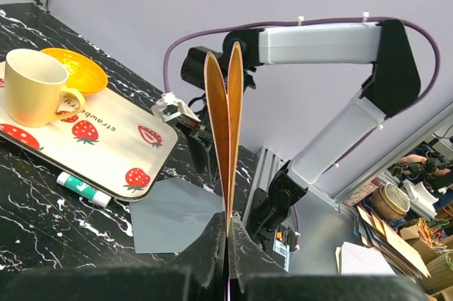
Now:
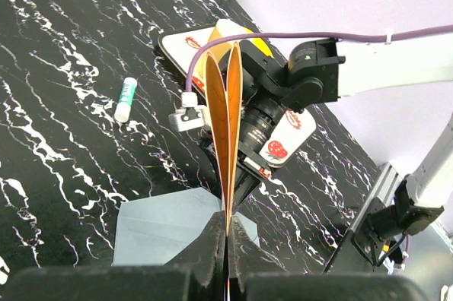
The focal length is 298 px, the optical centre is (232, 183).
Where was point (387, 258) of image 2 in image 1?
[282, 246]
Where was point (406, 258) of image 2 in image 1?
[298, 237]
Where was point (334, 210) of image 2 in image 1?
hidden
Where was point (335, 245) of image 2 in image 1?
hidden
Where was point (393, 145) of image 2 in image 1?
[262, 130]
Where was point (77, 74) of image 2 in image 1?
out of view
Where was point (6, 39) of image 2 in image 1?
out of view
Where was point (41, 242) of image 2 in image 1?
out of view
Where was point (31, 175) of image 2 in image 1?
out of view
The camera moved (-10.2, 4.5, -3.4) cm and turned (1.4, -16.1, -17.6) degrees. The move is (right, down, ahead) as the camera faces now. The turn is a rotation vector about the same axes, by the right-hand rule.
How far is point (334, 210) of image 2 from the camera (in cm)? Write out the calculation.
In image 1: hidden, so can't triangulate
Depth by eye: about 62.9 cm
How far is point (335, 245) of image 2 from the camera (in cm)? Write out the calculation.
In image 1: hidden, so can't triangulate
Depth by eye: about 57.6 cm
